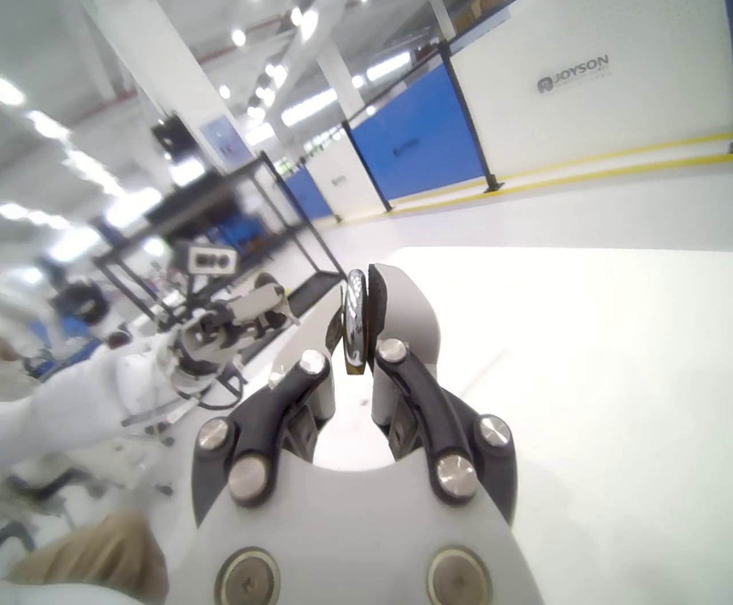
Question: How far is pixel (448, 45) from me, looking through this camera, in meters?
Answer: 1.89 m

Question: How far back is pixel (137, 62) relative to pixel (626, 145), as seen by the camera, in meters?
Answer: 0.80 m

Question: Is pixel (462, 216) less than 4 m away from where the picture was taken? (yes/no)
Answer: yes

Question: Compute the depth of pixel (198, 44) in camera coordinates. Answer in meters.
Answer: 3.36 m

